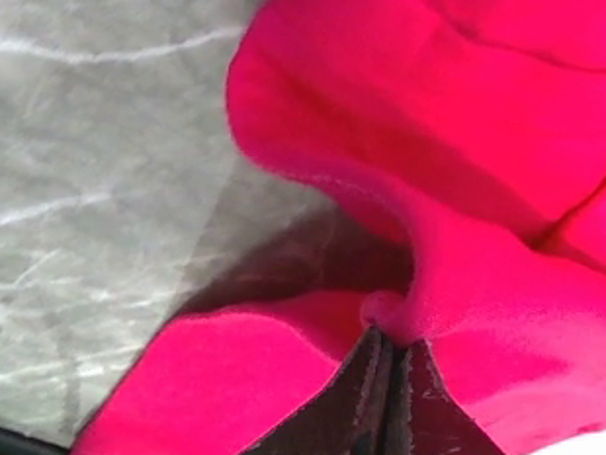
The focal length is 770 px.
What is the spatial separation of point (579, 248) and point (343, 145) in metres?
0.085

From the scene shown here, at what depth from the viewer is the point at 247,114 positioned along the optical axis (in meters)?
0.165

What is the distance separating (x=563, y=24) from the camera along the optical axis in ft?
0.506

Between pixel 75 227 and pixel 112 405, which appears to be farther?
pixel 112 405

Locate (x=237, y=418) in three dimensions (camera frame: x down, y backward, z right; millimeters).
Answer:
(65, -262, -21)

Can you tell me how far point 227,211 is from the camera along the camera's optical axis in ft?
0.638

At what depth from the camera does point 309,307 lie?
0.703 feet

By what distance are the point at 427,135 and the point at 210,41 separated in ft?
0.172

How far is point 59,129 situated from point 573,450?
28.8 cm

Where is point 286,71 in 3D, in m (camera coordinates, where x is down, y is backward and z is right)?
(-0.032, -0.159, -0.003)

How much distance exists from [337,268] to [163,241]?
4.8cm

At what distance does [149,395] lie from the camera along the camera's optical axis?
0.830 feet

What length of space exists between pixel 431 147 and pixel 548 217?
0.048 metres

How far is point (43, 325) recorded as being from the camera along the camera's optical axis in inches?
8.76

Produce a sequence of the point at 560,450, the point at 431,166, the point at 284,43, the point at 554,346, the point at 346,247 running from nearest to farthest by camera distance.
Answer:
the point at 284,43 → the point at 431,166 → the point at 346,247 → the point at 554,346 → the point at 560,450

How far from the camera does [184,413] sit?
0.259 metres

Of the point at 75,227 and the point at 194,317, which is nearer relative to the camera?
the point at 75,227

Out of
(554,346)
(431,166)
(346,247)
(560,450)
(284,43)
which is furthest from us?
(560,450)

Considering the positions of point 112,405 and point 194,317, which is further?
point 112,405

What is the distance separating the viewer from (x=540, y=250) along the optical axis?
210mm

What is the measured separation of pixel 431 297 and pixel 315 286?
0.078 meters

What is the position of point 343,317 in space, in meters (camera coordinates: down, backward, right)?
(0.025, -0.209, 0.011)

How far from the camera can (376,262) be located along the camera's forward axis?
21.7 cm
